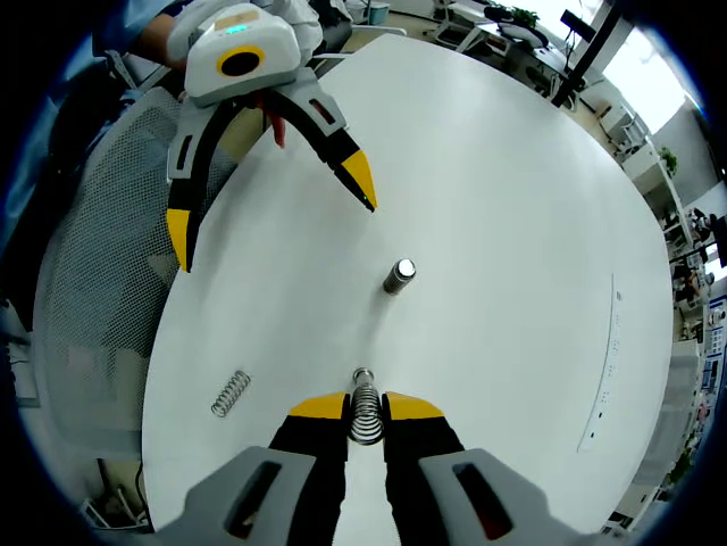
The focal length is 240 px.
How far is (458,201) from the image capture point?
0.779ft

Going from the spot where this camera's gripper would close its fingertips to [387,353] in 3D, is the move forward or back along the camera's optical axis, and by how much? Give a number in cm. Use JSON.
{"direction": "forward", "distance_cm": 7.3}

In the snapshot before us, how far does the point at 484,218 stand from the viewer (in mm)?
236

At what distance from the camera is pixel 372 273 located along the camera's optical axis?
0.213 metres

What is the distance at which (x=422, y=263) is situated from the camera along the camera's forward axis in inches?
8.60

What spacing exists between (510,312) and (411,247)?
12.4 centimetres

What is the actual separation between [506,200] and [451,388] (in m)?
0.222

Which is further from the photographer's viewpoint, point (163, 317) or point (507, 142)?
point (507, 142)

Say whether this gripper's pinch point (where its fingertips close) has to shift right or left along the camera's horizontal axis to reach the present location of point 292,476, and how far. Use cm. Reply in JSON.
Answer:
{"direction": "left", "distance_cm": 2.3}

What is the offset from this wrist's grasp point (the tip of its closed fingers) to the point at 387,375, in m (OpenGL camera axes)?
(0.013, -0.018, -0.069)

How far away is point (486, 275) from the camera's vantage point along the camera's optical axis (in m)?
0.221

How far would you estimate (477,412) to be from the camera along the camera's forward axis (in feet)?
0.625

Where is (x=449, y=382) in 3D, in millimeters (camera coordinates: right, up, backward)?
(74, -91, -196)

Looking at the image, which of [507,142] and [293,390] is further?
[507,142]

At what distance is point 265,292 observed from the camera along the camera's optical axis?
0.662 feet

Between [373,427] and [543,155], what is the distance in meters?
0.444

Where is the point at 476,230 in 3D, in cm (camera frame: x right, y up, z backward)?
(11.5, 5.5, -23.1)

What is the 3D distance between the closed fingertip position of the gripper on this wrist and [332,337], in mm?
82

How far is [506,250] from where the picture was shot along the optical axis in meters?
0.230

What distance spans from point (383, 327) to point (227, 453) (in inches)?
8.09

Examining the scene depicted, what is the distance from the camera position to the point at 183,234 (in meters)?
0.131

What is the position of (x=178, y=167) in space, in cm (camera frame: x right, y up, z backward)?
(-13.2, 8.0, -11.5)

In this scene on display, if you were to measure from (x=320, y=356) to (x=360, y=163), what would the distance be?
158 mm

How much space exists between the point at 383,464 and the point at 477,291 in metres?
0.189
